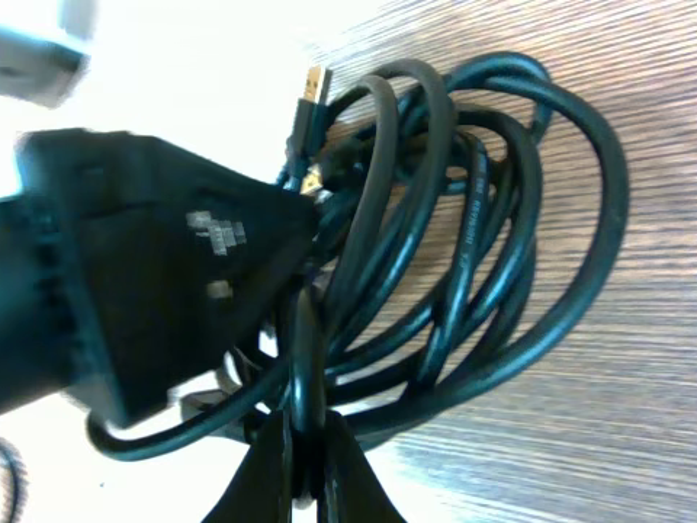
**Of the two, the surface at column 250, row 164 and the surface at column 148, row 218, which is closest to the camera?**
surface at column 148, row 218

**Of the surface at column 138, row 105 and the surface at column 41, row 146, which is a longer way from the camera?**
surface at column 138, row 105

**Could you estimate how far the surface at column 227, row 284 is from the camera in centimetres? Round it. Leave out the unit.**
13

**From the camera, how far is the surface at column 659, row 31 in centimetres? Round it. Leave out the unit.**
15

